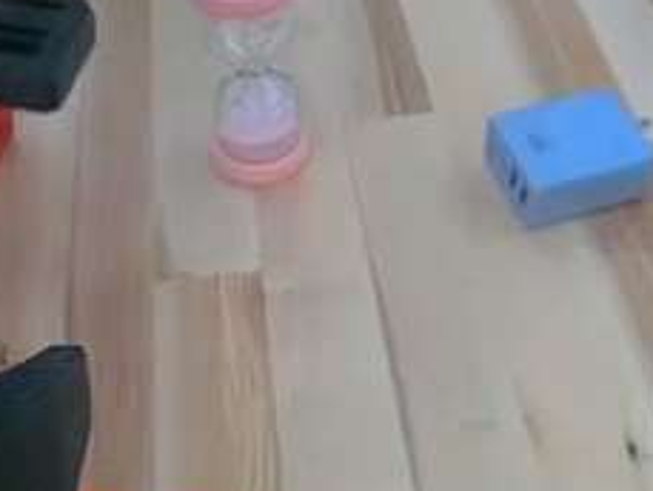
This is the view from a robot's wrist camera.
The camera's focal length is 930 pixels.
For my lab report, what is the width of the light-blue charger at (571, 161)? Tell me briefly.
=> 0.066 m
Please tell me the depth of the light-blue charger at (571, 161) as seen from the camera. Tell me briefly.
=> Roughly 0.373 m.
camera to the pink hourglass at (246, 55) distance pls
Tell me briefly.
=> That's 0.368 m.
